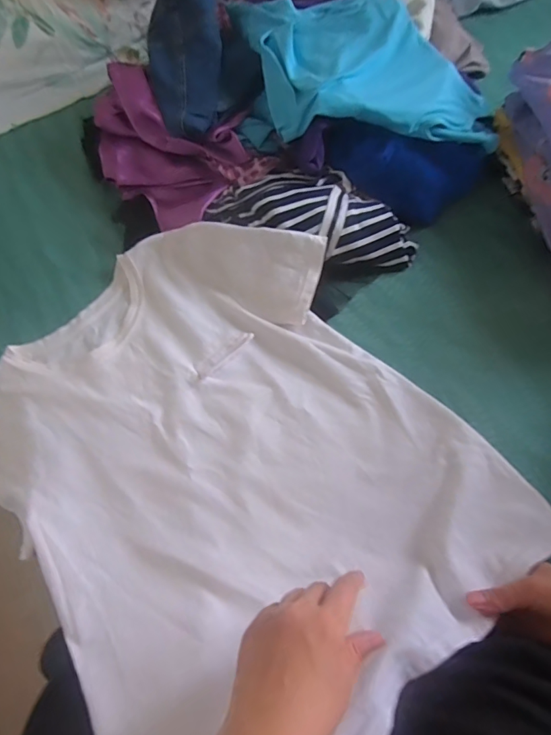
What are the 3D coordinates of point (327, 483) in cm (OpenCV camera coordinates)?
(5.7, 12.6, 47.4)

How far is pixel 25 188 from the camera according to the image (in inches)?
28.05

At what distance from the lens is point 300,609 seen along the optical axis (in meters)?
0.303

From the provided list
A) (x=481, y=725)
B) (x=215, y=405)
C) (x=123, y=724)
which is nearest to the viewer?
(x=481, y=725)

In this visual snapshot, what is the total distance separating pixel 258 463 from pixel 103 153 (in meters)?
0.522

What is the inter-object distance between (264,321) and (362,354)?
127 mm

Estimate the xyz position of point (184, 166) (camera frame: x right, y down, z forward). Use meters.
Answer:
(-0.130, -0.287, 0.624)

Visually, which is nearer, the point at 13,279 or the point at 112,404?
the point at 112,404

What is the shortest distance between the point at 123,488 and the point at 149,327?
206 millimetres

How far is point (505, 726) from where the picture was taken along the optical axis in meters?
0.288

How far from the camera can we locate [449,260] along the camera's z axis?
0.575 meters

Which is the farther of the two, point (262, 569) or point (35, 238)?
point (35, 238)

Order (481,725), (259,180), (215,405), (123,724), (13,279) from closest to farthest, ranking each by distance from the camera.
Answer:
(481,725) < (123,724) < (215,405) < (259,180) < (13,279)

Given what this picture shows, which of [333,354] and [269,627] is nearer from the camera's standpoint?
[269,627]

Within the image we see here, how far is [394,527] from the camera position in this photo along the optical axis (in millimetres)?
448

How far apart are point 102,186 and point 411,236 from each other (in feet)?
1.555

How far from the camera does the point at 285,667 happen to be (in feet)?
0.888

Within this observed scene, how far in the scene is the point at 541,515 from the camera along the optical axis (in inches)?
16.61

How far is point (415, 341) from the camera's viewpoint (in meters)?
0.538

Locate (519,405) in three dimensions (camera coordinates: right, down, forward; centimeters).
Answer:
(27.8, 4.4, 49.3)

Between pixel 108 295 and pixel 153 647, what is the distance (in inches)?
16.82

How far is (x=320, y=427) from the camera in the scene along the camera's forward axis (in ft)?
1.623

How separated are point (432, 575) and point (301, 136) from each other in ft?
1.739
